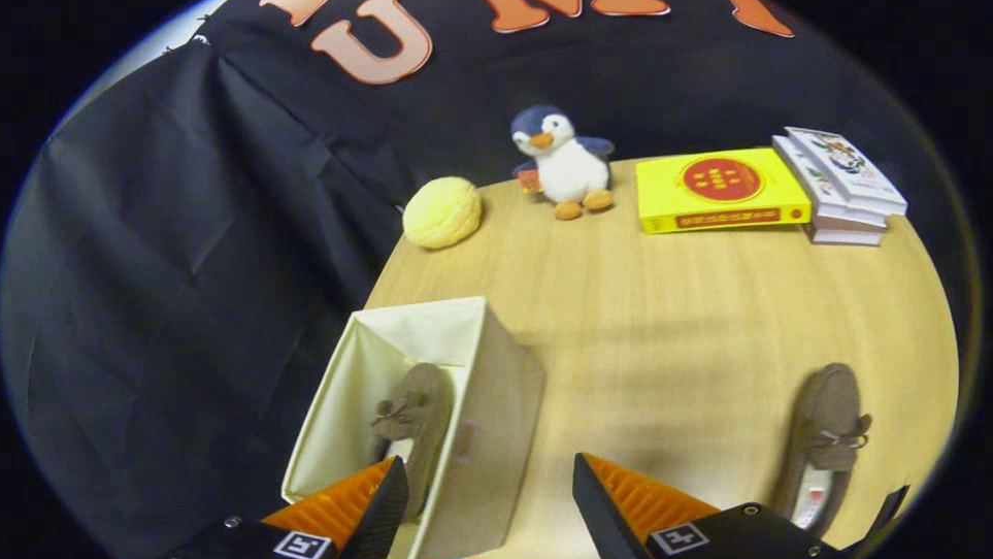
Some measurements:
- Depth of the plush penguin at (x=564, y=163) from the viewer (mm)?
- Its depth is about 478 mm.
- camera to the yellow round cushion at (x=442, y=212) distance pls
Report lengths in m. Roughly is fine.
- The depth is 0.58 m.
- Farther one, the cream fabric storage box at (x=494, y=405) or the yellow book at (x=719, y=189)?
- The yellow book sits farther back.
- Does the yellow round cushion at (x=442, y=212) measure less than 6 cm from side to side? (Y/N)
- N
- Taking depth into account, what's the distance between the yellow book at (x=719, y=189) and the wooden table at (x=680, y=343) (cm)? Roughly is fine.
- Estimated: 28 cm.
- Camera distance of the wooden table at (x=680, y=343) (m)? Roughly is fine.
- It's roughly 0.34 m from the lens.
